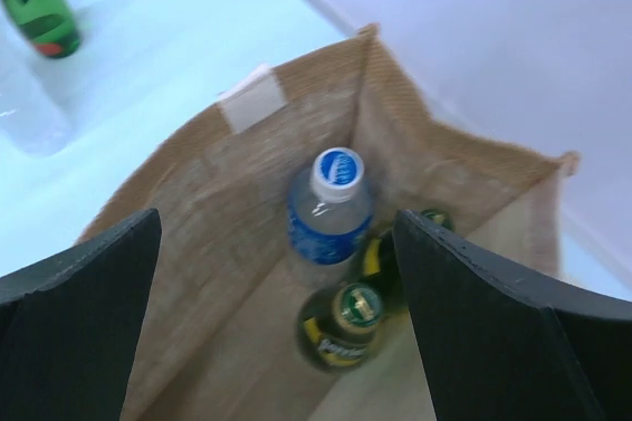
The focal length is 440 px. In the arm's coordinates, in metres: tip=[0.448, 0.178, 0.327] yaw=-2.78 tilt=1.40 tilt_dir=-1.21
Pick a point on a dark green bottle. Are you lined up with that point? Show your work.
Dark green bottle: at (342, 326)
Spot straight below the gripper: (268, 342)
Gap right in the image ≈ 0.043 m
Gap up in the image ≈ -0.014 m (measured in the arm's xy plane; from this camera angle, the point appears above the landing spot)
Image right, in the arm's axes = (cos(yaw), sin(yaw)) = (cos(-2.78), sin(-2.78)) = (-0.935, -0.354)
Image up, in the arm's axes = (-sin(yaw), cos(yaw)) = (0.354, -0.935)
Move = gap right * image right + gap up * image up = 0.043 * (-0.935, -0.354) + (-0.014) * (0.354, -0.935) = (-0.045, -0.002) m
New position = tip + move = (0.448, 0.178) + (-0.045, -0.002) = (0.403, 0.176) m
Length of the move = sqrt((-0.045)^2 + (-0.002)^2) = 0.045 m
Lined up (within 0.02 m)? 0.045 >= 0.02, so no
